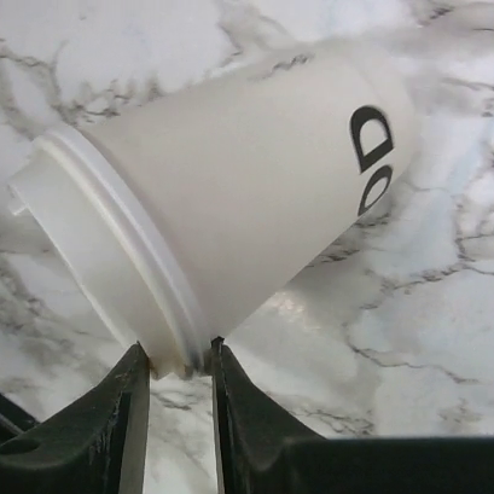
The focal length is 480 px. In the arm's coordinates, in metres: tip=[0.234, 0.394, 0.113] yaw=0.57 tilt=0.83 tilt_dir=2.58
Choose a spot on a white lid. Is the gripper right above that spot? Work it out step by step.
White lid: at (92, 216)
Going straight down, the gripper lands at: (270, 307)
Offset right in the picture ≈ -0.012 m
Offset up in the picture ≈ 0.043 m
Picture right, in the arm's axes = (cos(yaw), sin(yaw)) = (cos(0.57), sin(0.57)) = (0.842, 0.540)
Picture up, in the arm's axes = (-sin(yaw), cos(yaw)) = (-0.540, 0.842)
Move = offset right * picture right + offset up * picture up = -0.012 * (0.842, 0.540) + 0.043 * (-0.540, 0.842) = (-0.033, 0.030) m
Target = tip + move = (0.234, 0.394) + (-0.033, 0.030) = (0.201, 0.424) m
Distance to move = sqrt((-0.033)^2 + 0.030^2) = 0.045 m
Lined up (within 0.02 m)? 0.045 >= 0.02, so no
